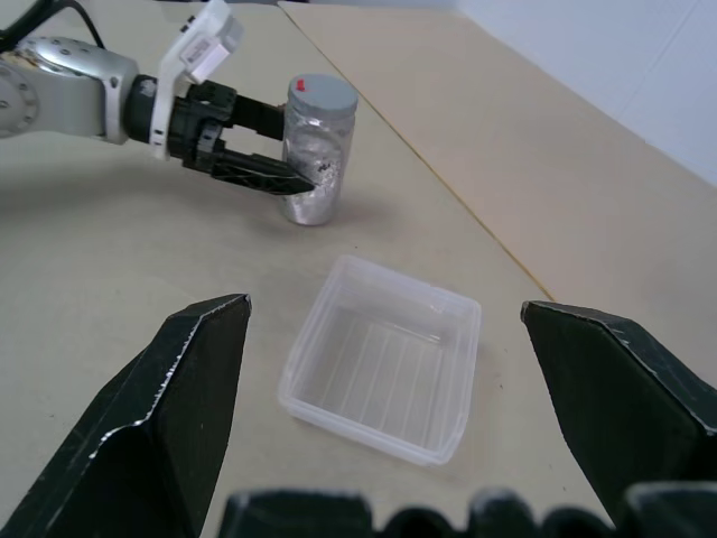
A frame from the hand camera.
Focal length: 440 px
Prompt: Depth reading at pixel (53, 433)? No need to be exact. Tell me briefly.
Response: 23 centimeters from the camera.

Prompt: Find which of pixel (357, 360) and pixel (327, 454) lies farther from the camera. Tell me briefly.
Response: Pixel (357, 360) is further.

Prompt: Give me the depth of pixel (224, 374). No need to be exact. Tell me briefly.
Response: Roughly 8 centimeters.

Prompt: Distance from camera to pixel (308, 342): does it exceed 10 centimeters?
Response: Yes.

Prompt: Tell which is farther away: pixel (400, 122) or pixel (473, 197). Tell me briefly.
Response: pixel (400, 122)

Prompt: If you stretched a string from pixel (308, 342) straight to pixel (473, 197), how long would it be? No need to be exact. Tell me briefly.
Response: They're about 25 centimeters apart.

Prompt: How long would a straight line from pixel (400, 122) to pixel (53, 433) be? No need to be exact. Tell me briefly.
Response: Somewhere around 45 centimeters.

